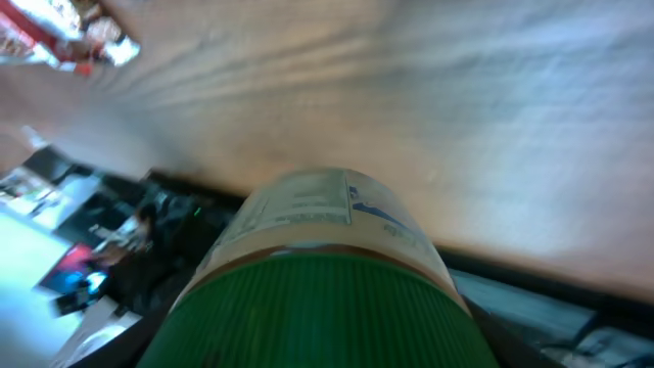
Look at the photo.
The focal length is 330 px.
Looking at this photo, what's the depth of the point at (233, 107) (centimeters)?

about 25.3 cm

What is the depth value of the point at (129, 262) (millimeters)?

about 374 mm

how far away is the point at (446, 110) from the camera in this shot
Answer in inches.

about 6.4 in

